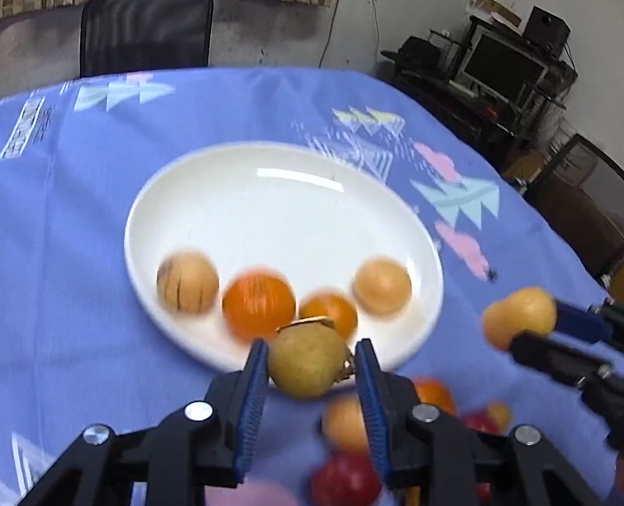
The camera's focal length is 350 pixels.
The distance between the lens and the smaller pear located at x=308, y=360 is 107 mm.
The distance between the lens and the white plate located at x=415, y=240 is 311 mm.
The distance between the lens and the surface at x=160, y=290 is 201 mm.
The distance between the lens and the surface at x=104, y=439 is 63 mm.
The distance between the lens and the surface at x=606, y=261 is 883 mm.
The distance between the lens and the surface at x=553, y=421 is 228 mm.
